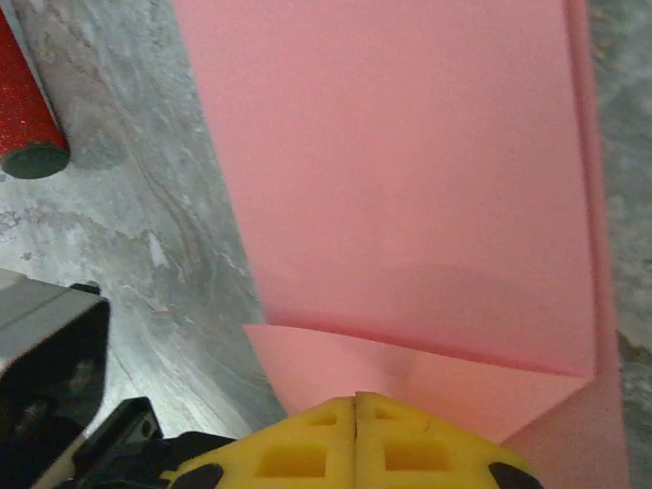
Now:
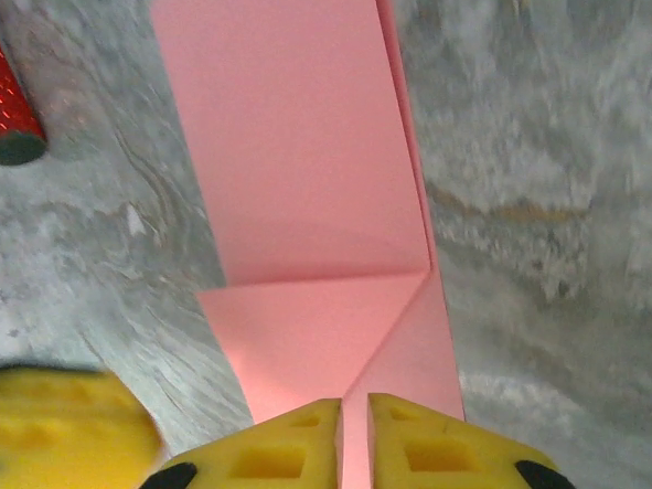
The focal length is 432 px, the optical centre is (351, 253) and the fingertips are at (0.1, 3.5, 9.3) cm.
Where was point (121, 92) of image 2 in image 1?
[138, 108]
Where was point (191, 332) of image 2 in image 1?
[220, 383]
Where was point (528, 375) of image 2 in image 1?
out of view
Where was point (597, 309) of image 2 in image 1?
out of view
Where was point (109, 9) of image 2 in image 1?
[121, 11]
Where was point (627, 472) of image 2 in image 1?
out of view
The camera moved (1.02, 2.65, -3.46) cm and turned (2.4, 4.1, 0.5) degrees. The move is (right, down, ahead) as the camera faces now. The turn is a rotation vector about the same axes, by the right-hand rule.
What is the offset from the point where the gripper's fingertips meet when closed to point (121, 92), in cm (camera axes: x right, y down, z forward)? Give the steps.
Same point in image 1: (138, 108)
Lens distortion: small
Corrected for the turn = (138, 108) rotated by (-2.4, -4.1, -0.5) degrees = (100, 125)
Shift in y = 125 − 92 = 33 px
Pixels from centre = 125 − 253 = -128 px
Depth = (focal length × move down − pixels from centre × move ahead) / shift = (432 × 2.65 − (-128) × (-3.46)) / 33 = (1144.8 − 442.88) / 33 = 701.92 / 33 = 21.3 cm
Right of the camera ≈ -11.4 cm
Down from the camera ≈ -8.1 cm
From the fingertips = (right, down, depth) − fingertips = (-11.4, -8.1, 21.3) − (0.1, 3.5, 9.3) = (-11.5, -11.6, 12.0) cm
Between the fingers? no
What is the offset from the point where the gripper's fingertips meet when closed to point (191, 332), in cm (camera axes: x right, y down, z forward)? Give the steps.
Same point in image 1: (220, 383)
Lens distortion: small
Corrected for the turn = (220, 383) rotated by (-2.4, -4.1, -0.5) degrees = (185, 408)
Shift in y = 408 − 332 = 76 px
Pixels from centre = 408 − 253 = 155 px
Depth = (focal length × move down − pixels from centre × move ahead) / shift = (432 × 2.65 − 155 × (-3.46)) / 76 = (1144.8 − (-536.3)) / 76 = 1681.1 / 76 = 22.1 cm
Right of the camera = (x − centre x) × depth / focal length = (191 − 351) × 22.1 / 432 = -8.2 cm
Down from the camera = (y − centre y) × depth / focal length = (332 − 253) × 22.1 / 432 = 4.0 cm
From the fingertips = (right, down, depth) − fingertips = (-8.2, 4.0, 22.1) − (0.1, 3.5, 9.3) = (-8.3, 0.5, 12.8) cm
Between the fingers? no
